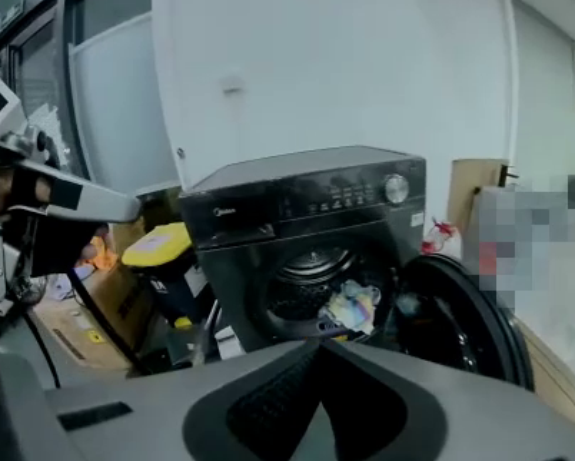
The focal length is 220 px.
Q1. Estimate the distance from the camera to the knob at (394, 186). In inches, please. Just the number.
A1. 17.4

Q2. how far apart the knob at (394, 186) and pixel (477, 126)
In inches, please. Just the number.
A2. 55.6

Q3. Tell me how far it is between pixel (459, 186) and pixel (339, 176). In inches, please. Just the number.
A3. 54.8

Q4. Compare the depth of pixel (459, 186) and pixel (278, 109); which is closer to the camera?
A4. pixel (278, 109)

Q5. I want to know how far pixel (477, 126) is from the camera. In inches, please. Just the number.
A5. 43.0

